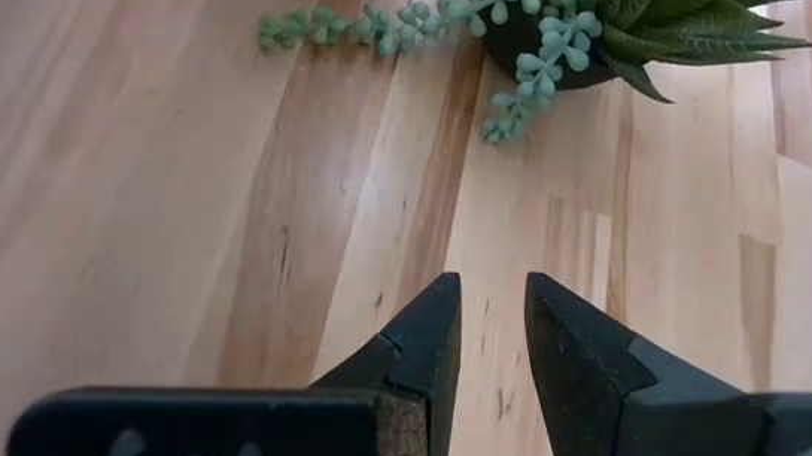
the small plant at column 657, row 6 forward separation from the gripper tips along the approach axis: 4.1 inches
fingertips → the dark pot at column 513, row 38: 6.1 inches
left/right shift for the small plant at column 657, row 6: 2.7 inches right
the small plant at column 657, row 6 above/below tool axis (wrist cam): 2.6 inches up
